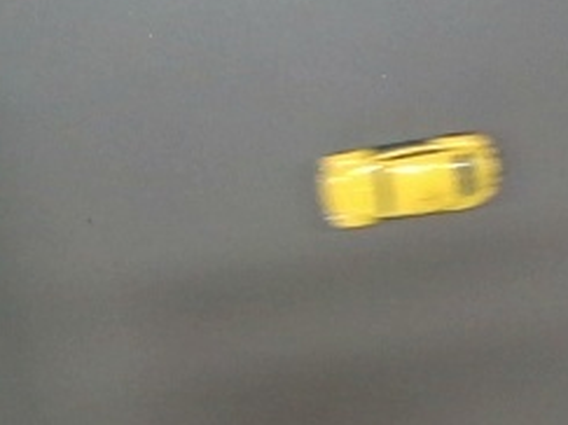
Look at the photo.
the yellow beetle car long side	11.6 centimetres.
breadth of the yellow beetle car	4.4 centimetres.
